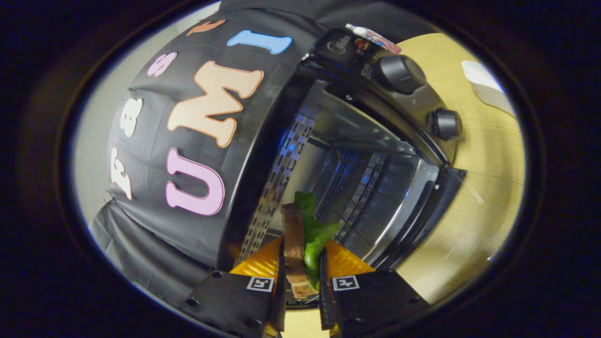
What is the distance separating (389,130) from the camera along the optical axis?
98 mm

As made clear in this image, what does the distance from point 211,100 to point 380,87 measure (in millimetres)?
616

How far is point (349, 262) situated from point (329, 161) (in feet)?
0.838

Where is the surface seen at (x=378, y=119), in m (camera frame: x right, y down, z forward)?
(0.050, -0.043, 0.089)

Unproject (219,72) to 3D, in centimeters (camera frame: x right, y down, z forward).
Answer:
(-34.1, -47.6, 41.7)

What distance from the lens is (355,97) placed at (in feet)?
0.247

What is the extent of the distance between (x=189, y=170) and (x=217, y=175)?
132 mm

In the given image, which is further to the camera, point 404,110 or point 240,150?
point 240,150

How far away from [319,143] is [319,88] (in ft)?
0.785

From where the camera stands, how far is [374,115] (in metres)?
0.085

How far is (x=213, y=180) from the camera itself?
53.5 centimetres

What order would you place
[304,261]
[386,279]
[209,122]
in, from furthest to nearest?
[209,122], [304,261], [386,279]

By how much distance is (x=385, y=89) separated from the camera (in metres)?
0.066

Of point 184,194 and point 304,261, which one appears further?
point 184,194

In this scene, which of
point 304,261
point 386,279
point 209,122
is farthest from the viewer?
point 209,122

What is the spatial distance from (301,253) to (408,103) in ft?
0.451

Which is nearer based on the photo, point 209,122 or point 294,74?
point 294,74

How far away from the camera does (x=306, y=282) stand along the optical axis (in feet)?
0.294

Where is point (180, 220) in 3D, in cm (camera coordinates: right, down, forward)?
(-60.2, 25.4, 54.0)

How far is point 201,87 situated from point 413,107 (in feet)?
2.279

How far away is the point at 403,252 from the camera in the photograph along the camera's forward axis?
12.0 centimetres

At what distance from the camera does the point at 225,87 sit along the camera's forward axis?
0.445m

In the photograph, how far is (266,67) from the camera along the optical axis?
45.6 centimetres
